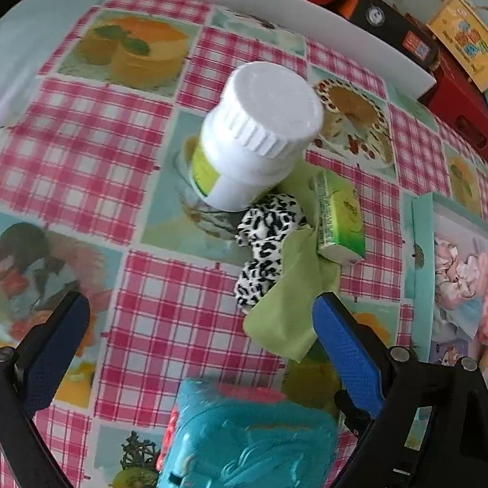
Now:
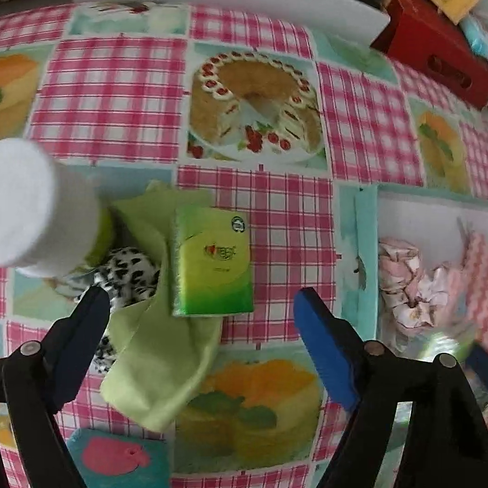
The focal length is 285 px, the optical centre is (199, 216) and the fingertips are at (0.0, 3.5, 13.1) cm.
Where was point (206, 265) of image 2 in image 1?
[345, 213]
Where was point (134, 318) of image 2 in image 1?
[301, 243]
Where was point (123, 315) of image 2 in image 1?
[295, 237]
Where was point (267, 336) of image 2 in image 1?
[361, 292]
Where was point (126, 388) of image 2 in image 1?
[273, 315]
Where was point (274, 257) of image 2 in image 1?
[366, 231]
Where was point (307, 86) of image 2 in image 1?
[383, 118]
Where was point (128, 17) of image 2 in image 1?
[260, 29]
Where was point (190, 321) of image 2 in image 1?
[320, 263]
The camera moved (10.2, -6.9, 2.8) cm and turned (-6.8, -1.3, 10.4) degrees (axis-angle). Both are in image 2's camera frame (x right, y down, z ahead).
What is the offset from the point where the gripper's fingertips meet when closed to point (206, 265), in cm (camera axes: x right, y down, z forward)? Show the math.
In image 1: (345, 213)
Lens distortion: too large to triangulate
Estimated depth ≈ 15.4 cm
Right of the camera = (x - centre x) × depth / focal length = (206 - 199) × 15.4 / 285 = 0.4 cm
Down from the camera = (y - centre y) × depth / focal length = (265 - 216) × 15.4 / 285 = 2.6 cm
From the fingertips = (right, down, depth) - fingertips = (0.4, 2.6, 15.4) - (0.0, 3.5, 13.1) = (0.4, -0.9, 2.3) cm
Is that point where the fingertips would close? no
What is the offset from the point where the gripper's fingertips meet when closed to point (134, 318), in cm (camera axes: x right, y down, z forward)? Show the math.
In image 1: (301, 243)
Lens distortion: small
With the camera's turn undone = (301, 243) rotated by (6.8, 1.3, -10.4) degrees = (308, 190)
Parallax in x = 308 - 134 = 174 px
Pixels from centre = 308 - 199 = 109 px
Depth = (focal length × move right - pixels from centre × move ahead) / parallax = (285 × 10.2 - 109 × 2.8) / 174 = (2907 - 305.2) / 174 = 2601.8 / 174 = 15.0 cm
Right of the camera ≈ -3.6 cm
Down from the camera ≈ 5.7 cm
From the fingertips = (right, down, depth) - fingertips = (-3.6, 5.7, 15.0) - (0.0, 3.5, 13.1) = (-3.6, 2.2, 1.9) cm
Is that point where the fingertips would close? no
